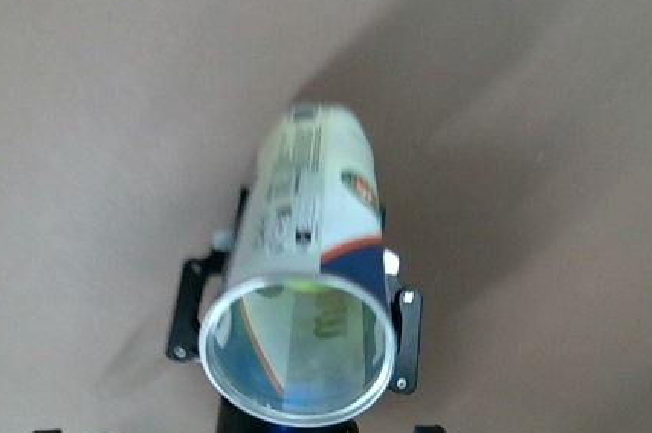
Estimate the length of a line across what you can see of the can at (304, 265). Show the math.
True size: about 6.1 cm
Endpoints: (225, 276), (382, 256)
Size in the image = sqrt((382 - 225)^2 + (276 - 256)^2) = 158 px
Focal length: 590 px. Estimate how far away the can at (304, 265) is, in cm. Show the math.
Depth = focal length * true size / size in the image = 590 * 6.1 / 158 = 22.8 cm
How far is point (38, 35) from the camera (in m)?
0.39
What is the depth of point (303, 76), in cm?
38.8
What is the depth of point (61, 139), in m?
0.42
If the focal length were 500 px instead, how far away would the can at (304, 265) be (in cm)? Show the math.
Depth = focal length * true size / size in the image = 500 * 6.1 / 158 = 19.3 cm
